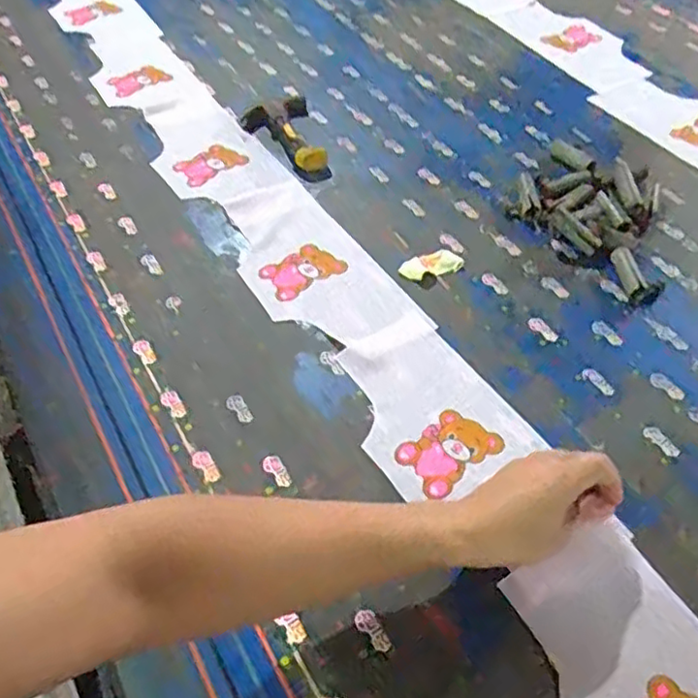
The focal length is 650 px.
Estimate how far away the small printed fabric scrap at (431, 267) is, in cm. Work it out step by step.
Edge pixels: (399, 274), (461, 257)
Actual span ≈ 7.2 cm
Span in pixels = √((461 − 399)² + (274 − 257)²) = 64 px
Distance = focal length × actual span / span in pixels = 650 × 7.2 / 64 = 73.1 cm
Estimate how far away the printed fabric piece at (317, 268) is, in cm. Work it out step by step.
Edge pixels: (237, 196), (387, 353)
Actual span ≈ 24.2 cm
Span in pixels = √((387 − 237)² + (353 − 196)²) = 217 px
Distance = focal length × actual span / span in pixels = 650 × 24.2 / 217 = 72.5 cm
